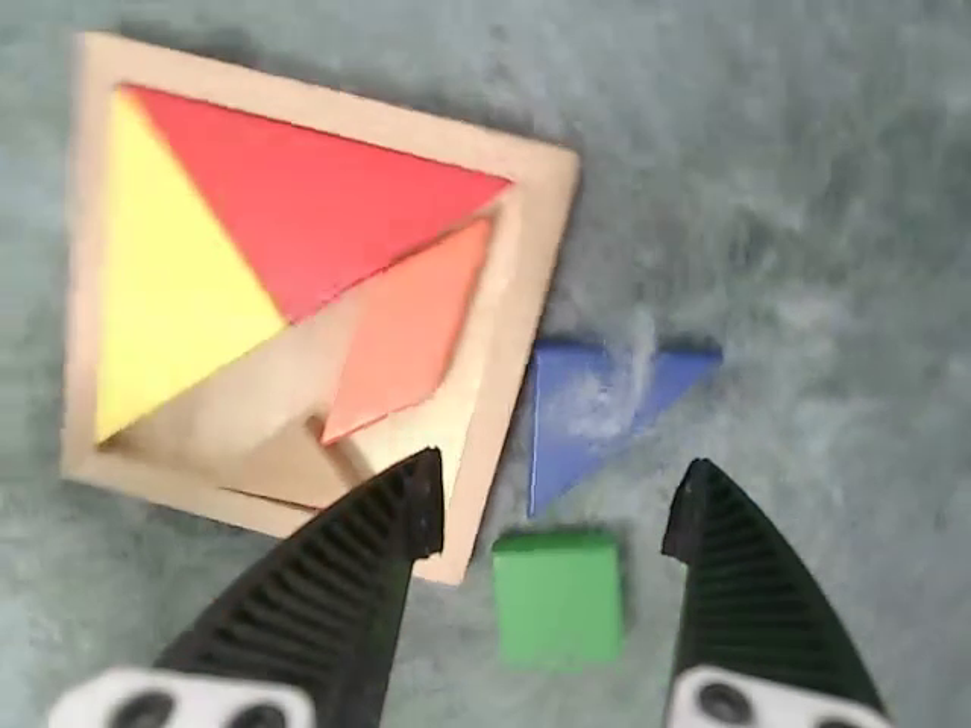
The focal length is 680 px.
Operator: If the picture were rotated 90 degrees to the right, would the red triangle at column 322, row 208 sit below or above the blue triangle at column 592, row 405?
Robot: above
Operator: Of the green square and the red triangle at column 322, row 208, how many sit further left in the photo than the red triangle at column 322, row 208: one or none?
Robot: none
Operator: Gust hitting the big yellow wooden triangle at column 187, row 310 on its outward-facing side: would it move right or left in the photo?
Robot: right
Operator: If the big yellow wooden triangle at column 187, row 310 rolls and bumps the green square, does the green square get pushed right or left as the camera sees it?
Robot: right
